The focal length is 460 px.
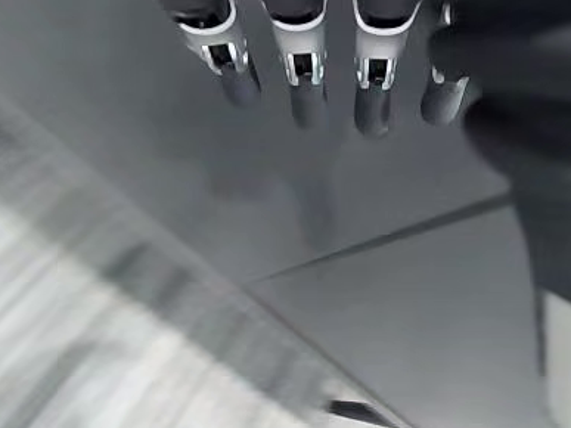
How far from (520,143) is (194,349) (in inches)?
27.37

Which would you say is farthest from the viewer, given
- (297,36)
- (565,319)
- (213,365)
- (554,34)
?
(213,365)

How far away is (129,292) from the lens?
0.685 m

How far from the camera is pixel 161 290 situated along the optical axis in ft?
2.329

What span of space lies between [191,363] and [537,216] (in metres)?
0.686

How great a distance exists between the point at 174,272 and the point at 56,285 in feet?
0.499

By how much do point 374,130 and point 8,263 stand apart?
0.593 m

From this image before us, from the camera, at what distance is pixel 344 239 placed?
0.400 m

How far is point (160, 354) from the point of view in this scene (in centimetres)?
68.8

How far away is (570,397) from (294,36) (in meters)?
0.116

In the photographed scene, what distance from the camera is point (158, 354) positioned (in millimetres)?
686

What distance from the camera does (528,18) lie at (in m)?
0.064

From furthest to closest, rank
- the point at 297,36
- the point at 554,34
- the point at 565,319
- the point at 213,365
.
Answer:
the point at 213,365
the point at 297,36
the point at 565,319
the point at 554,34

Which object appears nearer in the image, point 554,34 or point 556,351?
point 554,34

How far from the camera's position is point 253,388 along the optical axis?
2.499ft

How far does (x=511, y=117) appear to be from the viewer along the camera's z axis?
0.079 meters

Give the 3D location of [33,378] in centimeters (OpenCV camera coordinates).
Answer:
(-29.3, 19.3, 60.2)

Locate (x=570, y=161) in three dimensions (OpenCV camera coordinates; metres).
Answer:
(0.049, -0.009, 0.073)

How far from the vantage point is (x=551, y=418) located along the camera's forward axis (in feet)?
0.348

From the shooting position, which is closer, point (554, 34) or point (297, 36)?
point (554, 34)

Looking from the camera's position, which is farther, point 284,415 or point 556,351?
point 284,415

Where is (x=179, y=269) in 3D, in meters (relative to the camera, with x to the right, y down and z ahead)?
(-0.158, 0.083, 0.732)
